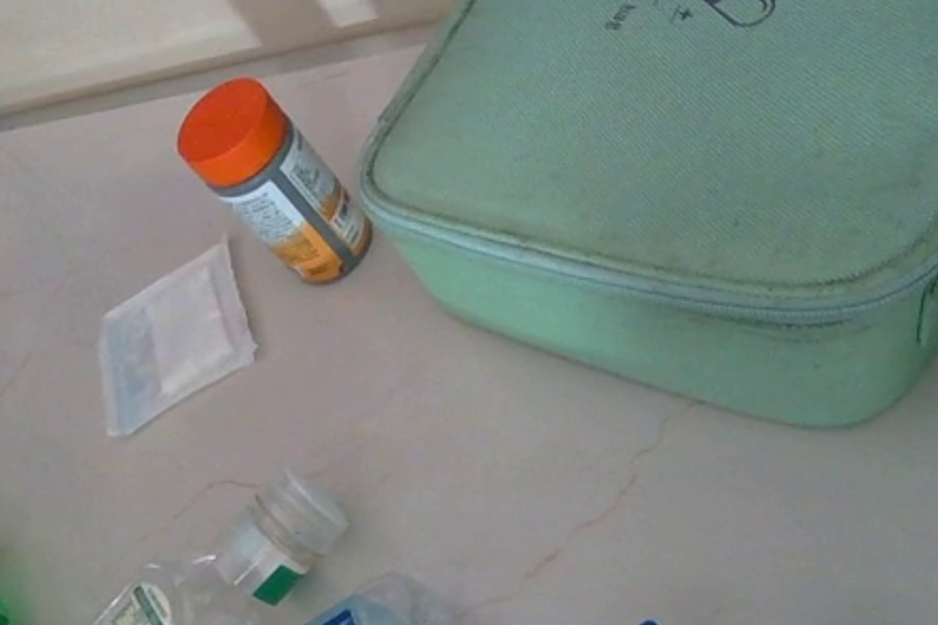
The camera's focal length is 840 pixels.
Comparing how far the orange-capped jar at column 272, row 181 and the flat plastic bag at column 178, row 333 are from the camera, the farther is the flat plastic bag.
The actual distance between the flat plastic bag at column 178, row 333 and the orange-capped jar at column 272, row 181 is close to fourteen centimetres.
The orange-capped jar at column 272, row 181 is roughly five centimetres across.
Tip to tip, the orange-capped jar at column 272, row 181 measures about twelve centimetres.
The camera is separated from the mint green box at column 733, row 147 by twenty-seven centimetres.
